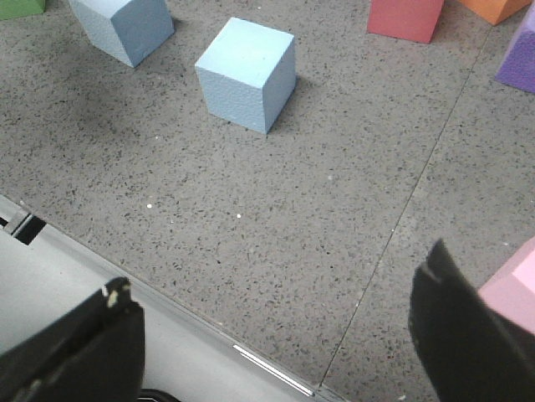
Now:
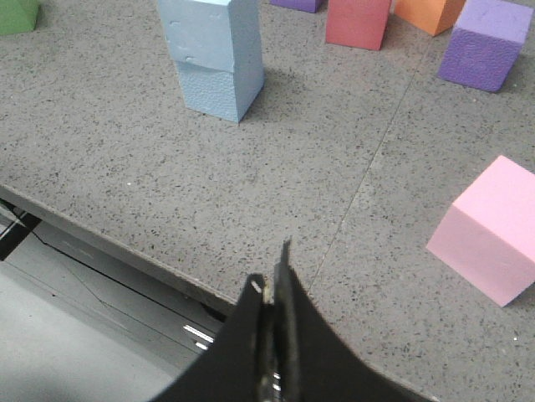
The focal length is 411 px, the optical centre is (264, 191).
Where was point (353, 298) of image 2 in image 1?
[388, 355]
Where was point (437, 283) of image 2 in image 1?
hidden
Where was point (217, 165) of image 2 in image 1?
[243, 186]
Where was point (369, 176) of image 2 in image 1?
[412, 206]
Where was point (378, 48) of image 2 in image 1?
[428, 41]
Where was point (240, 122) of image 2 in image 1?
[268, 134]
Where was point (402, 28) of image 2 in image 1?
[457, 14]
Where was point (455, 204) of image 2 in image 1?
[515, 274]
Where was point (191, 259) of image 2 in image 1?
[214, 299]
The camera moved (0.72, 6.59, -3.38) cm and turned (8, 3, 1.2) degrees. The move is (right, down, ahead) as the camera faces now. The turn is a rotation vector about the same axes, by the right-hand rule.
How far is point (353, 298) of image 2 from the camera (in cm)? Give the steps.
Match in image 1: (388, 355)
Lens distortion: small
Corrected for the turn = (388, 355) rotated by (-8, -3, -1.2) degrees = (377, 420)
Shift in y = 420 − 298 = 122 px
Pixels from centre = 420 − 191 = 229 px
Depth = (focal length × move down − pixels from centre × move ahead) ÷ shift = (411 × 6.59 − 229 × (-3.38)) ÷ 122 = (2708.49 − (-774.02)) ÷ 122 = 3482.51 ÷ 122 = 28.5 cm
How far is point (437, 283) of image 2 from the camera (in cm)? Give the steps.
Match in image 1: hidden, so can't triangulate
Depth ≈ 29.4 cm
